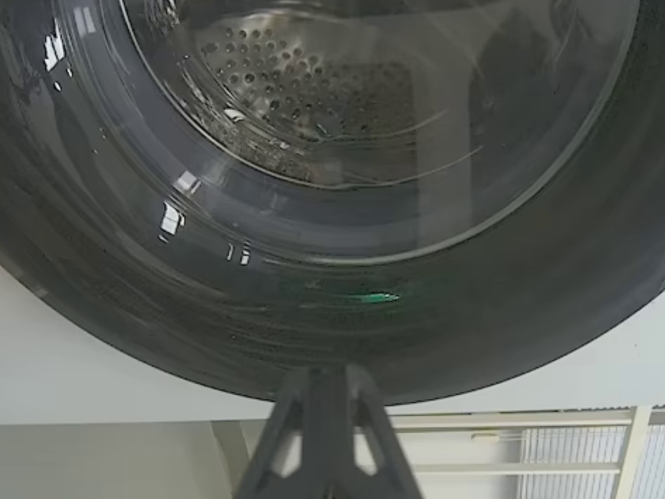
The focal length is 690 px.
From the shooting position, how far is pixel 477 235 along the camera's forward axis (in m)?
0.464

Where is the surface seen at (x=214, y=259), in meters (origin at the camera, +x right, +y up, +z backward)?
(-0.082, -0.008, -0.479)

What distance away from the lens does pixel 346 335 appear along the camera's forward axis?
47.8cm

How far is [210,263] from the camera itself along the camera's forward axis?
0.477m

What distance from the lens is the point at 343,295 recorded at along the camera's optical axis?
48.6 cm

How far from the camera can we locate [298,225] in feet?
1.585

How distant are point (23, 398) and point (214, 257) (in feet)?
0.682

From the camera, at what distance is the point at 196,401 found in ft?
1.696

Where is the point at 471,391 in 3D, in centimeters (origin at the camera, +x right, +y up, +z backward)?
(9.8, -10.0, -47.2)

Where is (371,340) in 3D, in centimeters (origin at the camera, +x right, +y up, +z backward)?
(2.8, -6.5, -47.6)

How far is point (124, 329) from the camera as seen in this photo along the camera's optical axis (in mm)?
455

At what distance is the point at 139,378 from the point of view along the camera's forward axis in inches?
20.23

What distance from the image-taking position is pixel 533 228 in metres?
0.448

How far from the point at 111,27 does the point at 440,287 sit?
270mm
